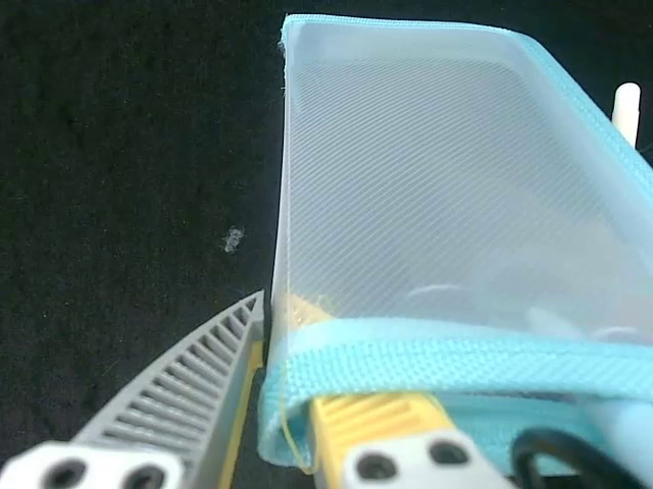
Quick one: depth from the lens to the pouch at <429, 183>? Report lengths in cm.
About 21.0 cm.
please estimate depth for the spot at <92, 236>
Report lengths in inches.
10.0 in, roughly.
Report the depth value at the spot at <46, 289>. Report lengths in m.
Maybe 0.256 m.
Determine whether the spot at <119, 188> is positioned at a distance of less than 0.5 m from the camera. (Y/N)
Y
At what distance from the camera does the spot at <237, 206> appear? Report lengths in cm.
It's about 25.3 cm away.
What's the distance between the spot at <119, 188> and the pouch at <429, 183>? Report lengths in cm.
16.4 cm or so.
